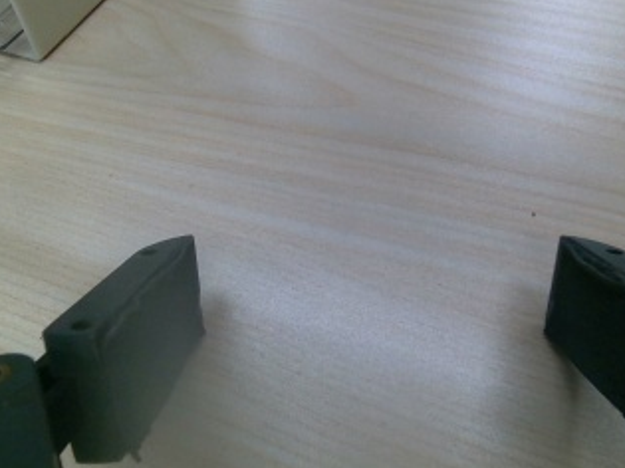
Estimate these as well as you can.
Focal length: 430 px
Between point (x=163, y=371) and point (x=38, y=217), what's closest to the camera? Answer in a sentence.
From the camera's viewpoint, the closer of point (x=163, y=371) and point (x=38, y=217) is point (x=163, y=371).
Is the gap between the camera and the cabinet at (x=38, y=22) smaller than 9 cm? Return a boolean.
False
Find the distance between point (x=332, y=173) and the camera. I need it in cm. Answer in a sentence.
From the viewpoint of this photo, point (x=332, y=173) is 15.7 cm away.
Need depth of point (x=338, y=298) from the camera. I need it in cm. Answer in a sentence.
The distance between the lens and point (x=338, y=298) is 13.4 cm.
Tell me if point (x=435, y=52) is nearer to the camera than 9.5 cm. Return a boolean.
False
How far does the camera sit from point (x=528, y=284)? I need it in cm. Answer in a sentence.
The camera is separated from point (x=528, y=284) by 13.2 cm.
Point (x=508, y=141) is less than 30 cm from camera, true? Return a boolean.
True
